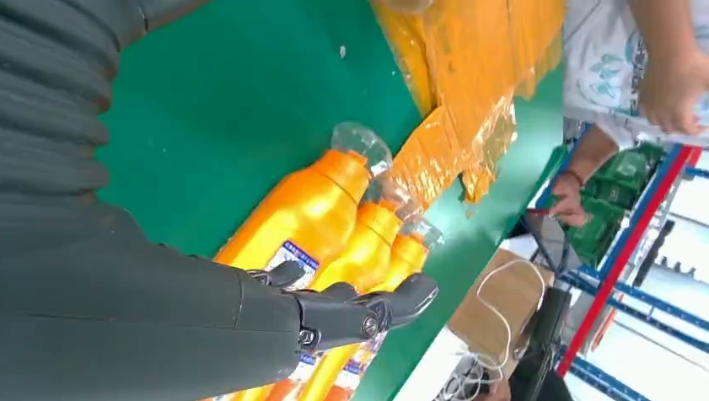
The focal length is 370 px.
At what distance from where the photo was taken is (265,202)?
0.290 metres

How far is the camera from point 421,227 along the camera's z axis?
0.448 meters

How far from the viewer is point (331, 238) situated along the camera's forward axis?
11.66 inches

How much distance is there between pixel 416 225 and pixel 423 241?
2.5cm

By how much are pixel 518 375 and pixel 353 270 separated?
64.7 centimetres

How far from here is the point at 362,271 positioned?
352 millimetres

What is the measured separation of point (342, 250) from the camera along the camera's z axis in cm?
31.5

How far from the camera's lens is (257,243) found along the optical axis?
0.902 ft

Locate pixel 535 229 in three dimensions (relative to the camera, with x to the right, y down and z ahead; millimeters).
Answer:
(400, 64, 802)

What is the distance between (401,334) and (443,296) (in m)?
0.117

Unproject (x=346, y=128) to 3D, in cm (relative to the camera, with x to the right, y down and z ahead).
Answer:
(-0.8, -6.4, 32.7)

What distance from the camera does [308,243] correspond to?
0.947 ft

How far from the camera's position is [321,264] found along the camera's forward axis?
1.016ft

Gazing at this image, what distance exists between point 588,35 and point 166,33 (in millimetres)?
648

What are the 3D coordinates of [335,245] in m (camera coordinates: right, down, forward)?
(-0.016, 0.037, 0.301)

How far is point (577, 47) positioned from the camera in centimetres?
61.7
